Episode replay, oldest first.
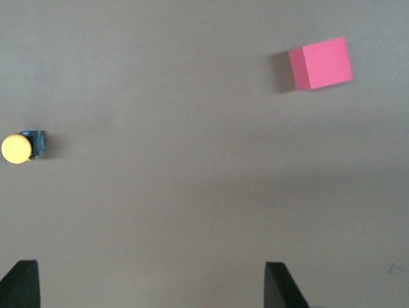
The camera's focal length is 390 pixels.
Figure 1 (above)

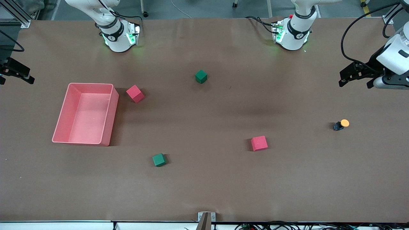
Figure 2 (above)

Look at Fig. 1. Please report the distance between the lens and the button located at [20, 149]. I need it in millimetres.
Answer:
486
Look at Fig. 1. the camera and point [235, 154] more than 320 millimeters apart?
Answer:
yep
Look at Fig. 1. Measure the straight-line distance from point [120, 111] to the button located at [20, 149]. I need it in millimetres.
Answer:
153
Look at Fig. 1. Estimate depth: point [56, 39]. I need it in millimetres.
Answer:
544
